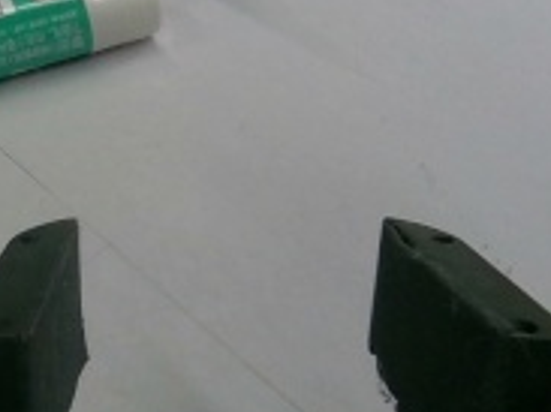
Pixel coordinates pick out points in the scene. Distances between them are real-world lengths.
pixel (85, 34) to pixel (143, 88) dist: 2.6 centimeters
pixel (173, 202) distance from lens: 18.9 centimeters
viewer distance to pixel (143, 88): 21.8 centimeters
pixel (203, 163) z-depth: 20.0 centimeters
which nearer pixel (197, 329) vs pixel (215, 139): pixel (197, 329)
Euclidean pixel (203, 163)–pixel (197, 329): 5.7 centimeters
shallower of pixel (85, 34) and pixel (362, 395): pixel (362, 395)
